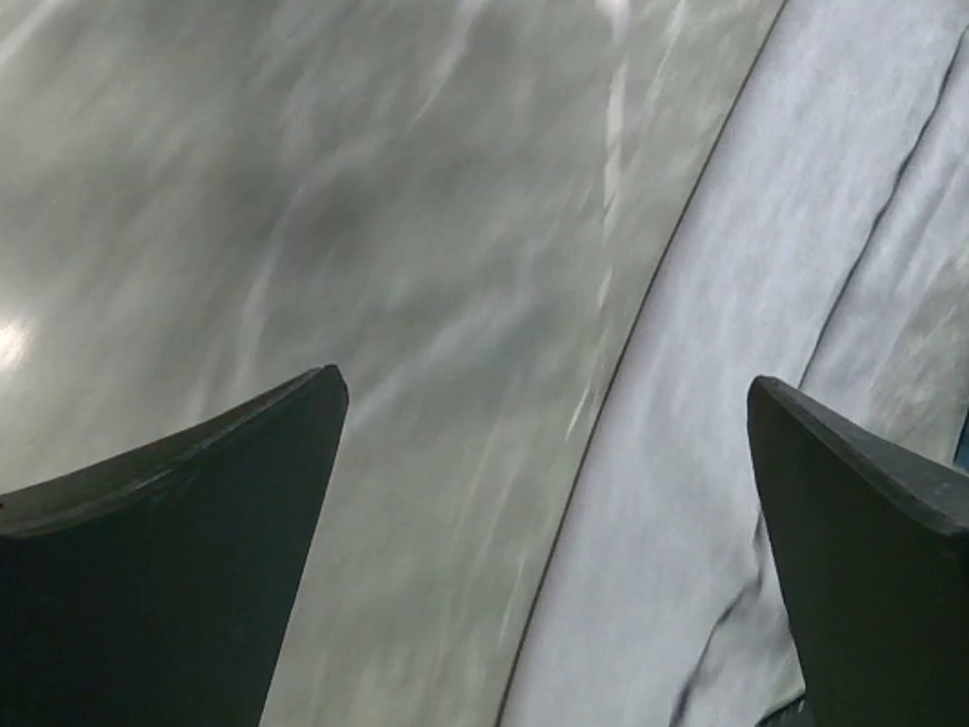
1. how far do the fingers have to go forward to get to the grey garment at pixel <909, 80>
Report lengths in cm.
21.6 cm
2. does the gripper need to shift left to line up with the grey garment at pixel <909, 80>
no
